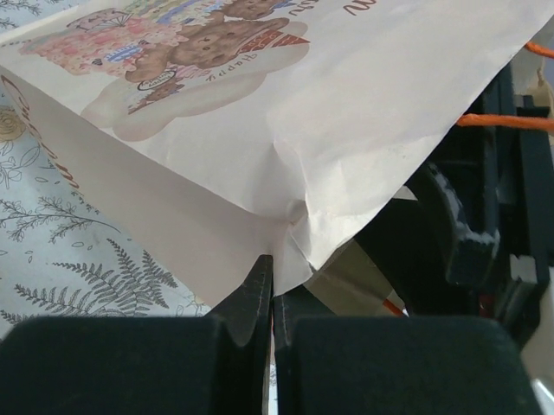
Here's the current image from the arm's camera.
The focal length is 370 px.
Operator: please estimate depth for the spot at <552, 295>
Options: 10.6 centimeters | 5.3 centimeters
Robot: 10.6 centimeters
Operator: quick check: the spot at <466, 249> or the spot at <467, 82> closer to cam?
Options: the spot at <466, 249> | the spot at <467, 82>
Robot: the spot at <466, 249>
Operator: Distance of the spot at <236, 322> relative to the spot at <58, 175>?
Options: 49.6 centimeters | 28.8 centimeters
Robot: 28.8 centimeters
Operator: Could you estimate how far the spot at <176, 367> is from the camera?
Options: 5.6 centimeters | 9.8 centimeters | 17.4 centimeters | 3.1 centimeters
Robot: 3.1 centimeters
Operator: Say the depth of the spot at <236, 322>.
Options: 12.3 centimeters | 8.0 centimeters
Robot: 8.0 centimeters
Operator: Distance of the spot at <58, 175> from the lens?
Options: 17.9 centimeters | 30.6 centimeters
Robot: 30.6 centimeters
Operator: Find the distance between the spot at <277, 300> and the camera.
Options: 21.1 centimeters | 4.5 centimeters | 9.8 centimeters
Robot: 9.8 centimeters
